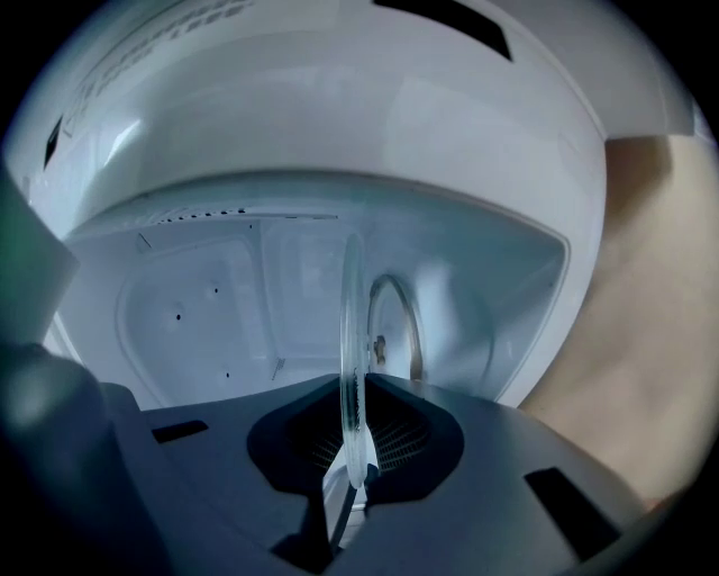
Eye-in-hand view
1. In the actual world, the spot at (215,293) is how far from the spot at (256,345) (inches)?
5.0 in or so.
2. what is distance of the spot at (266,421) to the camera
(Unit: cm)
I'd estimate 5.0 cm.
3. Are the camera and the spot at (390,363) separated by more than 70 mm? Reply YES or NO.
YES
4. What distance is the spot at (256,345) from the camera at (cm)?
25.5 cm.
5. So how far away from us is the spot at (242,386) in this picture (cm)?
About 20.1 cm from the camera.
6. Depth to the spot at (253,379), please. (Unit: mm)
I'd estimate 232 mm.
